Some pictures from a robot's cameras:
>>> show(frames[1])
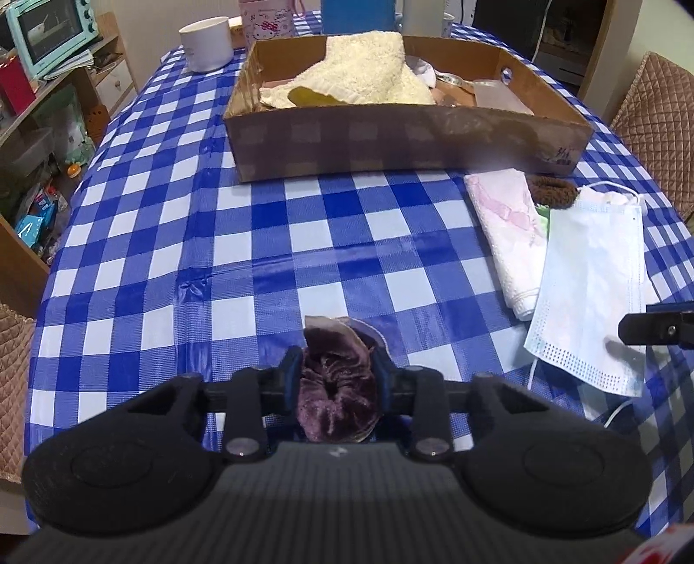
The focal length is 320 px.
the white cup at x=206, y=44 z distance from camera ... 37.1 cm
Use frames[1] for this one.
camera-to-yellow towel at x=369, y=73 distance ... 25.4 cm
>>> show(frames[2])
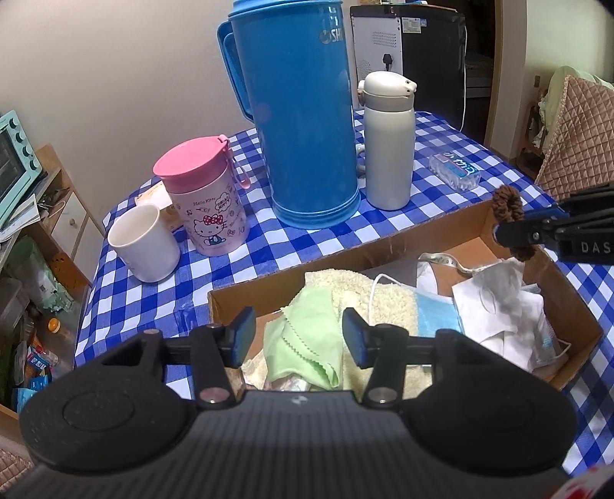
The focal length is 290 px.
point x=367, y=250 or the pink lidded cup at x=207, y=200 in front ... point x=367, y=250
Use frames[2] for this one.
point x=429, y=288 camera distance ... 27.2 cm
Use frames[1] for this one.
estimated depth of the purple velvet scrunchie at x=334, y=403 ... 13.0 cm
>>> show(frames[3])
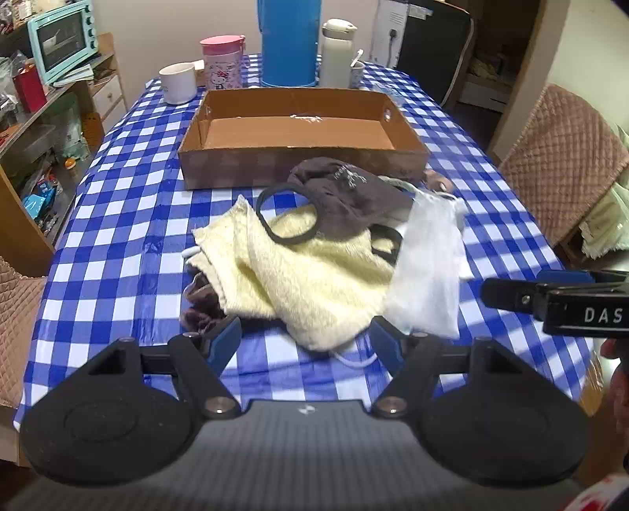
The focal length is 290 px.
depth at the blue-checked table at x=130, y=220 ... 34.2 cm
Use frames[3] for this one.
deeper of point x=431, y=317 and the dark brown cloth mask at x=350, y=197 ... the dark brown cloth mask at x=350, y=197
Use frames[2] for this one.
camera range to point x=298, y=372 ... 17.9 cm
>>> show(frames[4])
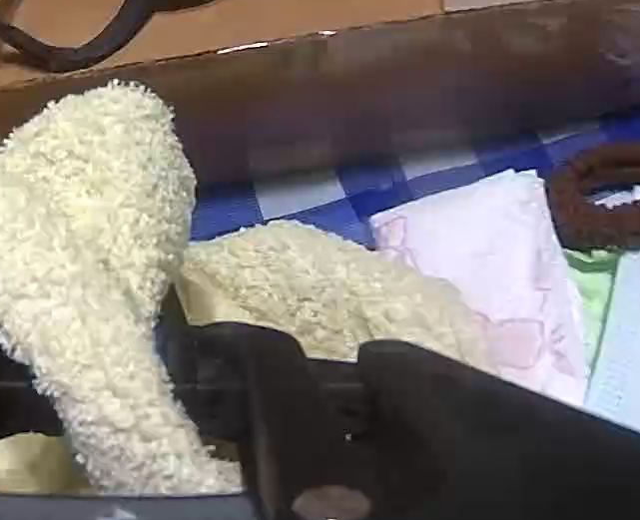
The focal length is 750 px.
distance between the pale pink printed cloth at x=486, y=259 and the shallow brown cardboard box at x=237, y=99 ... 8.3 cm
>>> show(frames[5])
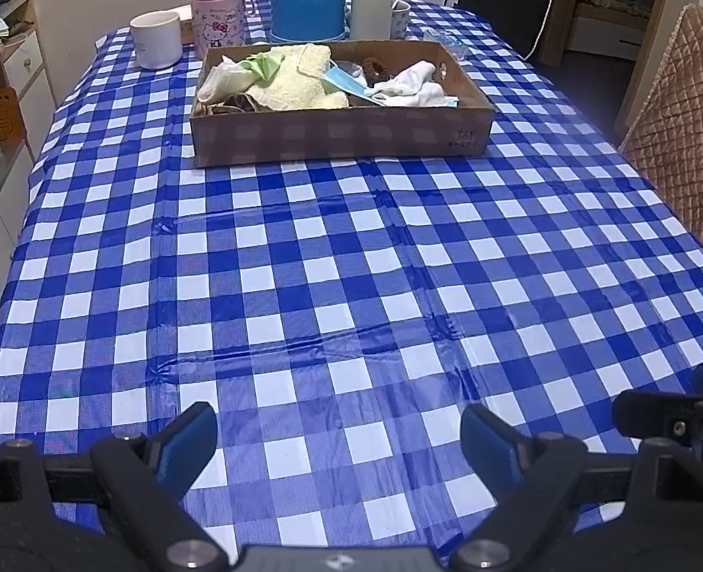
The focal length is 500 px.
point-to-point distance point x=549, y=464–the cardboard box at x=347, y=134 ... 48.5 cm
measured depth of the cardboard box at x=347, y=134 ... 52.2 cm
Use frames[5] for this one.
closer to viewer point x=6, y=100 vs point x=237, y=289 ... point x=237, y=289
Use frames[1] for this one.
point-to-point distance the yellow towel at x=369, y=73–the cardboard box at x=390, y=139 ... 8.4 cm
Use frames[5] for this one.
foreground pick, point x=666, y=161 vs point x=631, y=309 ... point x=631, y=309
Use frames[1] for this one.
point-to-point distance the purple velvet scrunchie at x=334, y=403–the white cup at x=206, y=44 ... 51.4 cm
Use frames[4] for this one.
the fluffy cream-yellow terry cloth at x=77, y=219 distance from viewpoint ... 11.6 cm
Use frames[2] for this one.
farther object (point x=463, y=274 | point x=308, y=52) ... point x=463, y=274
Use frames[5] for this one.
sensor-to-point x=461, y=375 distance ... 36.6 cm
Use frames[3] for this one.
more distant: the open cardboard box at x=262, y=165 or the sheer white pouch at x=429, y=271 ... the open cardboard box
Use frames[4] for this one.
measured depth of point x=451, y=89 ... 22.2 cm
